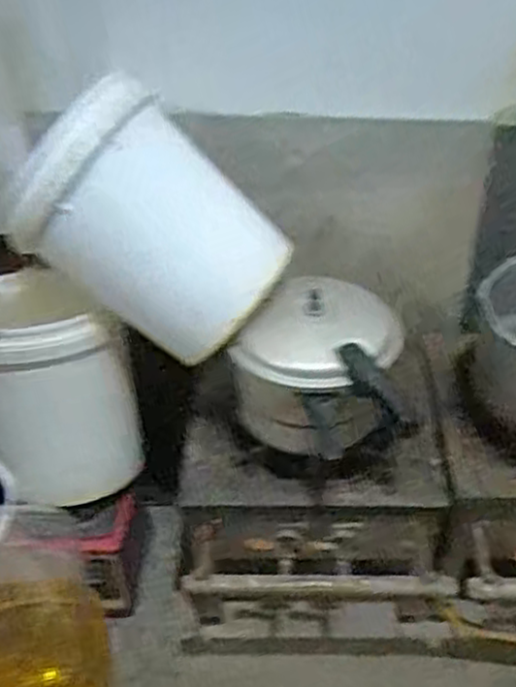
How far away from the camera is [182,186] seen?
1.219m

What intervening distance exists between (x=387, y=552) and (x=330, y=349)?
37.1 centimetres

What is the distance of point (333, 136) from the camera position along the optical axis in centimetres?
145.1

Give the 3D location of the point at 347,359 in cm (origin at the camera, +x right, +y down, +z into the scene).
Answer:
(14.4, 2.6, 121.0)

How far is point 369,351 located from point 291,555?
375mm

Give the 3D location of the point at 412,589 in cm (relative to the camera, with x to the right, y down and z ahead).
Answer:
(24.8, 39.5, 115.9)

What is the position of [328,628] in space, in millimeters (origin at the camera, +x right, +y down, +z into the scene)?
(141, 580, 1473)

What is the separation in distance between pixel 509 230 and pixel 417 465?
0.554 m

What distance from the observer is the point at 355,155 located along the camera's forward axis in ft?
4.868

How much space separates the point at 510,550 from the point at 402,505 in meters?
0.209

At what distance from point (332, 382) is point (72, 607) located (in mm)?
676

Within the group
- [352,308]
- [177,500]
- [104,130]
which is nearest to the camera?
[104,130]

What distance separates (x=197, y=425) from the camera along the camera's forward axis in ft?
4.409

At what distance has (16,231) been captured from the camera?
1307mm

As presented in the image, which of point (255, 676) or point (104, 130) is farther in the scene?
point (255, 676)

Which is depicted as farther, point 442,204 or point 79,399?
point 442,204

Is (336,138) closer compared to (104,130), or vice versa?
(104,130)

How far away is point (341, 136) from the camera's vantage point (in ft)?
4.790

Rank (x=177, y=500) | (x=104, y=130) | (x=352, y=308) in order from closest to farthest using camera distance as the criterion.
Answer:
(x=104, y=130) < (x=352, y=308) < (x=177, y=500)

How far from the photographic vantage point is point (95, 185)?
3.909 feet

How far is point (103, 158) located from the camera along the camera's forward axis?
114.4 centimetres

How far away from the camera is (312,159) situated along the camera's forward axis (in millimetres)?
1467

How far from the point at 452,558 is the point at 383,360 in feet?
1.228
